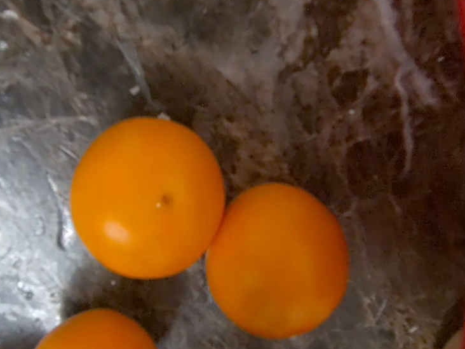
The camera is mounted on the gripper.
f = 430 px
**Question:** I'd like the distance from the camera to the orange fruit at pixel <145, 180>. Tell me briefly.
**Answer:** The camera sees the orange fruit at pixel <145, 180> at a depth of 8.1 cm.

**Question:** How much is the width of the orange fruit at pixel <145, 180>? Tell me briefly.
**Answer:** The orange fruit at pixel <145, 180> is roughly 3.0 cm across.

